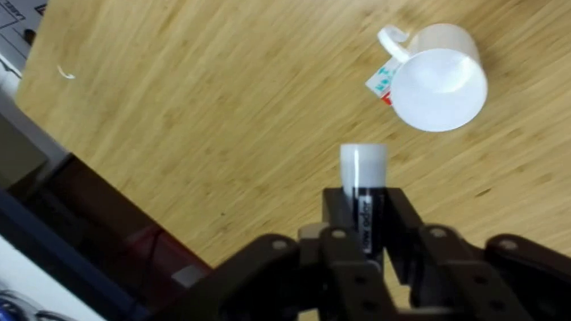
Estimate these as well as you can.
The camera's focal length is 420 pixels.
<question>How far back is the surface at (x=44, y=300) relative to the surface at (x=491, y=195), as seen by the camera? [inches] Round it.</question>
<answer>9 in</answer>
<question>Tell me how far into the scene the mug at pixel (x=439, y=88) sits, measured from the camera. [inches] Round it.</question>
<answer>13 in</answer>
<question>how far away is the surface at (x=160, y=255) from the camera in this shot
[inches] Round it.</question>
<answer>40 in</answer>
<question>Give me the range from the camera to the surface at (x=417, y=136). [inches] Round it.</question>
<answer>18 in</answer>
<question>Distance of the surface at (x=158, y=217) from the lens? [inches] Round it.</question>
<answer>27 in</answer>
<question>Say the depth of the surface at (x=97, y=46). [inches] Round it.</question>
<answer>21 in</answer>
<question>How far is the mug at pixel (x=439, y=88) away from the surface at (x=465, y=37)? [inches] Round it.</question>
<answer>3 in</answer>
